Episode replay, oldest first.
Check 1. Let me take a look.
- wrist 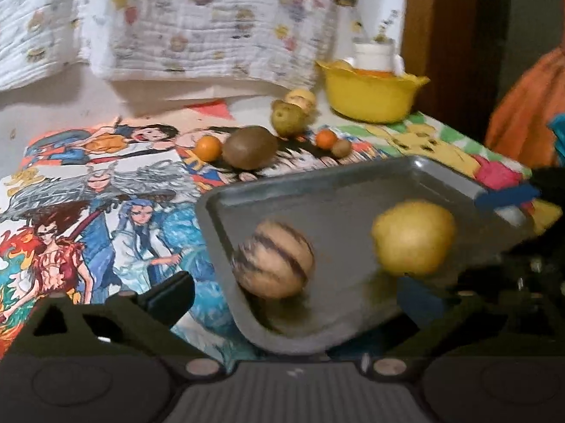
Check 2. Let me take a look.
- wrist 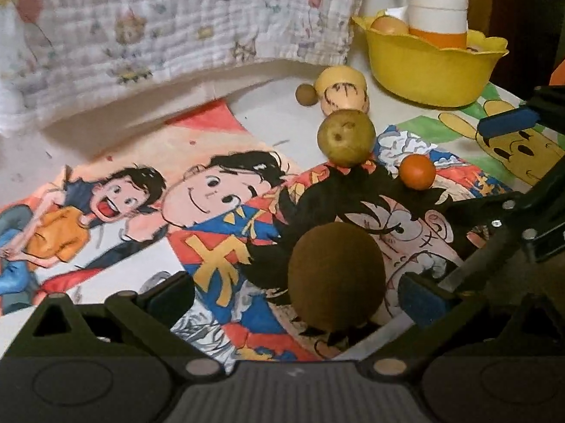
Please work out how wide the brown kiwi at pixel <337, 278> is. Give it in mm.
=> 53 mm
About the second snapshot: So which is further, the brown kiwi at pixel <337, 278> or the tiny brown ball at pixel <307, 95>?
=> The tiny brown ball
